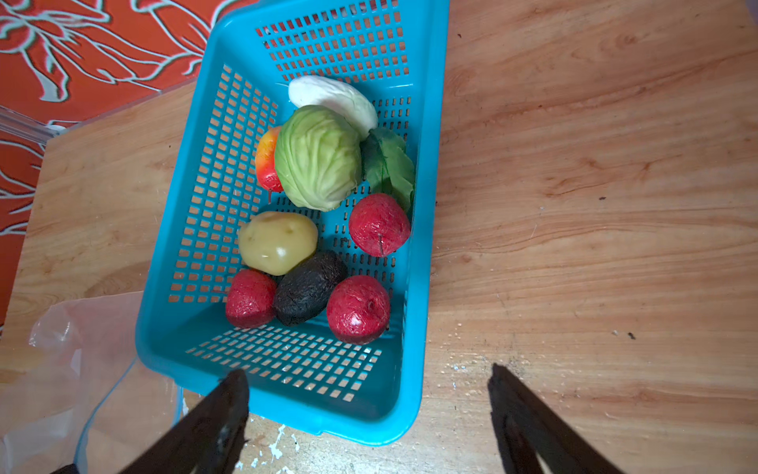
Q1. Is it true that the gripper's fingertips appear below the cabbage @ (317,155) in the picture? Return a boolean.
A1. True.

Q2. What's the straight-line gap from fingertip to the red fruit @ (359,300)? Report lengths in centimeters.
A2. The gap is 14 centimeters.

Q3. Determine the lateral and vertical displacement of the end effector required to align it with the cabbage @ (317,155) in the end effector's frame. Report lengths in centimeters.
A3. The in-plane displacement from the gripper axis to the cabbage @ (317,155) amounts to 5 centimeters left and 3 centimeters up.

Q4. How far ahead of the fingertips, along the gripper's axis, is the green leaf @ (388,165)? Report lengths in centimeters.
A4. 21 centimeters.

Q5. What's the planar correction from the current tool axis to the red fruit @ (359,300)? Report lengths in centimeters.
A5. Move the gripper 1 centimeter left and 7 centimeters down.

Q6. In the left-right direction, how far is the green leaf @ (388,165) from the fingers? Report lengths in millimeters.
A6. Should be 22 millimeters right.

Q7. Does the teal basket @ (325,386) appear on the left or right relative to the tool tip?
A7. Hmm, left.

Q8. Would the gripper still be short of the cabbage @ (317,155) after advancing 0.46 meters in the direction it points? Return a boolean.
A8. False

